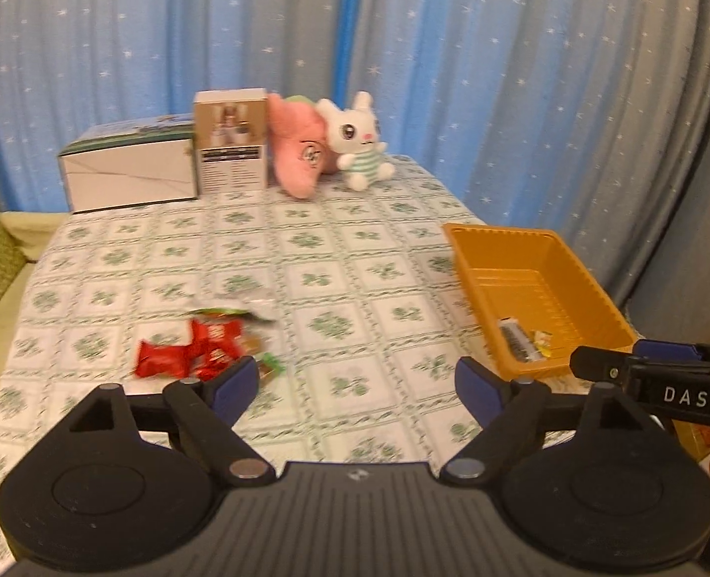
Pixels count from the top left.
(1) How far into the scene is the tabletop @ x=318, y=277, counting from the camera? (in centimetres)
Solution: roughly 50.7 cm
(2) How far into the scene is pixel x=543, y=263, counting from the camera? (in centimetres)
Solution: roughly 56.2 cm
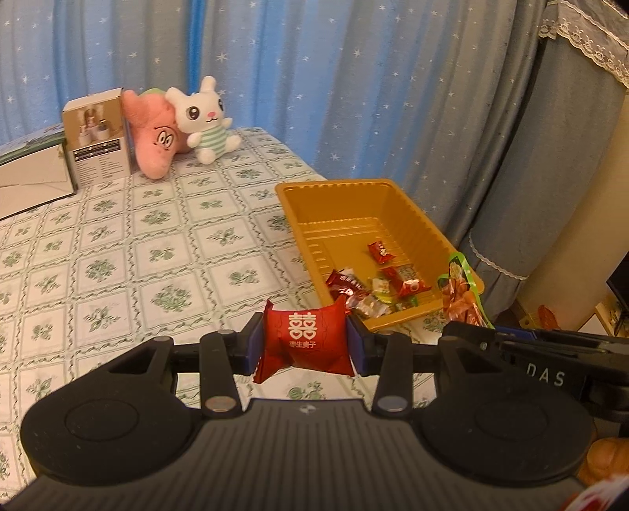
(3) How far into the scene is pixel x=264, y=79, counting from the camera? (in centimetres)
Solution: roughly 75.5 cm
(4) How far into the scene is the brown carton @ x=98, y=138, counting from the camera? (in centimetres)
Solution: roughly 45.5 cm
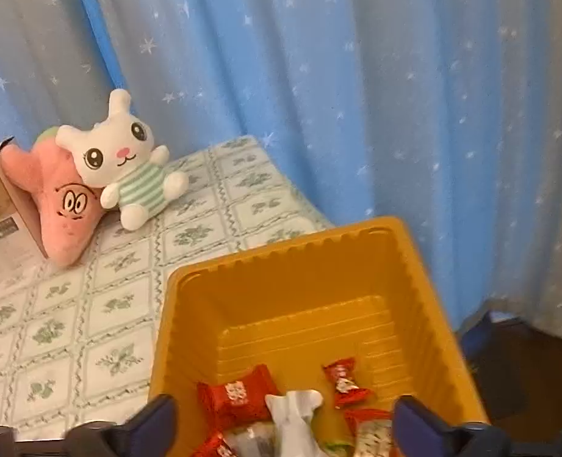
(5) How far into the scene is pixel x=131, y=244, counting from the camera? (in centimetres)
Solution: roughly 60.6 cm
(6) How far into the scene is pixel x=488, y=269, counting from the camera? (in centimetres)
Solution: roughly 111.4 cm
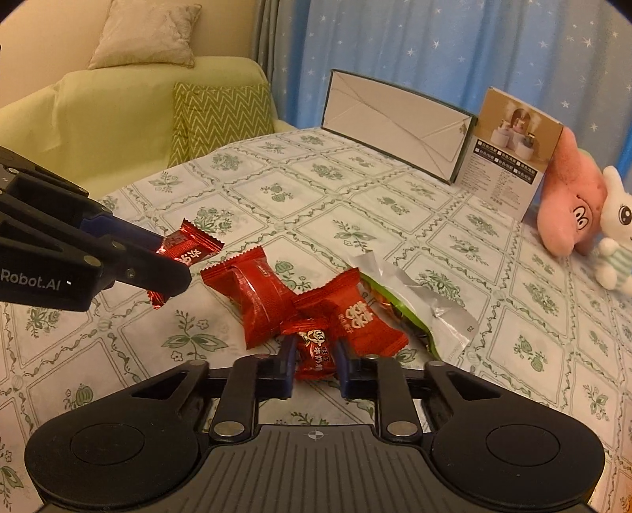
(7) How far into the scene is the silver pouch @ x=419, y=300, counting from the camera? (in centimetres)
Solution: roughly 19.7 cm
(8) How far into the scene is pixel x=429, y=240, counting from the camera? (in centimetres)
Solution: roughly 28.8 cm
